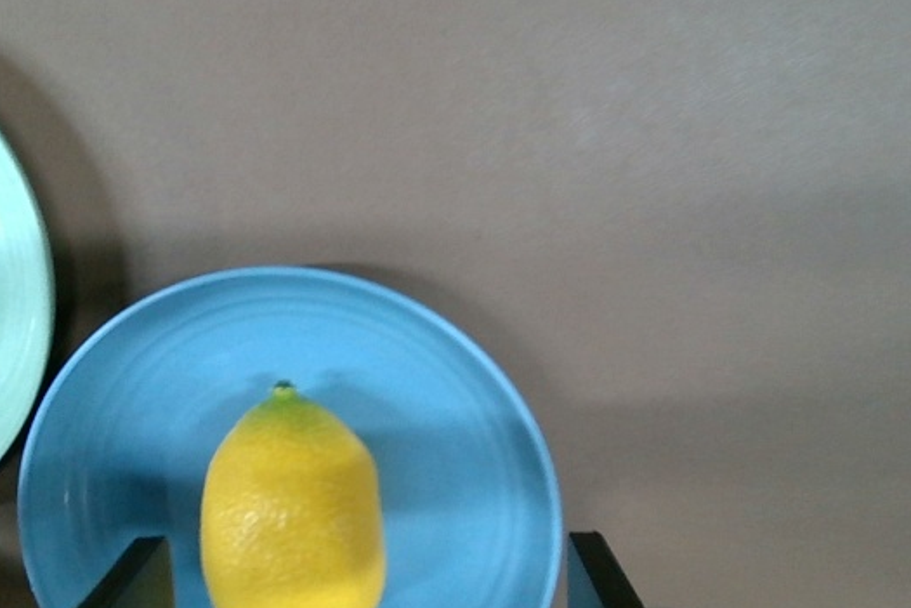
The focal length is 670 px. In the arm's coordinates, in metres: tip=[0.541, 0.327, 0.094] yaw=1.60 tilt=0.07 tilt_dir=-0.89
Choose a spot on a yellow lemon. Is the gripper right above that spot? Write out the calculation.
Yellow lemon: at (292, 523)
Where the gripper would land: (396, 424)
Offset right in the picture ≈ -0.027 m
Offset up in the picture ≈ -0.013 m
Picture right, in the arm's axes = (cos(yaw), sin(yaw)) = (cos(1.60), sin(1.60)) = (-0.029, 1.000)
Picture up, in the arm's axes = (-sin(yaw), cos(yaw)) = (-1.000, -0.029)
Move = offset right × picture right + offset up × picture up = -0.027 × (-0.029, 1.000) + (-0.013) × (-1.000, -0.029) = (0.014, -0.027) m
Target = tip + move = (0.541, 0.327) + (0.014, -0.027) = (0.555, 0.300) m
Length of the move = √(0.014² + (-0.027)²) = 0.030 m
Lined up (within 0.02 m)? 0.030 ≥ 0.02, so no
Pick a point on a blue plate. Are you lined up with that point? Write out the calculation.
Blue plate: at (446, 435)
Where the gripper would land: (396, 424)
Offset right in the picture ≈ 0.018 m
Offset up in the picture ≈ -0.004 m
Picture right, in the arm's axes = (cos(yaw), sin(yaw)) = (cos(1.60), sin(1.60)) = (-0.029, 1.000)
Picture up, in the arm's axes = (-sin(yaw), cos(yaw)) = (-1.000, -0.029)
Move = offset right × picture right + offset up × picture up = 0.018 × (-0.029, 1.000) + (-0.004) × (-1.000, -0.029) = (0.003, 0.018) m
Target = tip + move = (0.541, 0.327) + (0.003, 0.018) = (0.544, 0.345) m
Length of the move = √(0.003² + 0.018²) = 0.018 m
Lined up (within 0.02 m)? 0.018 < 0.02, so yes
